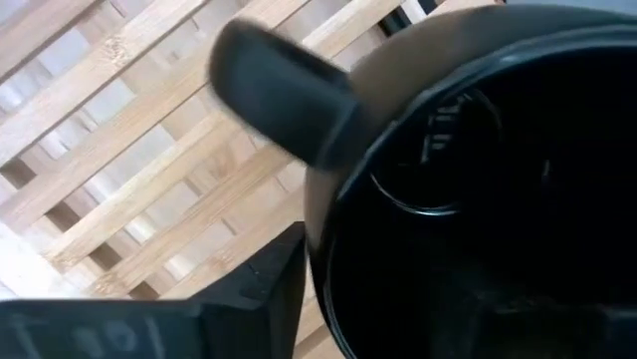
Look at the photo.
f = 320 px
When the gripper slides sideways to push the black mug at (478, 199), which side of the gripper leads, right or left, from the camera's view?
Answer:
Right.
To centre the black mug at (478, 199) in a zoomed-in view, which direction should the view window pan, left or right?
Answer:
Right.
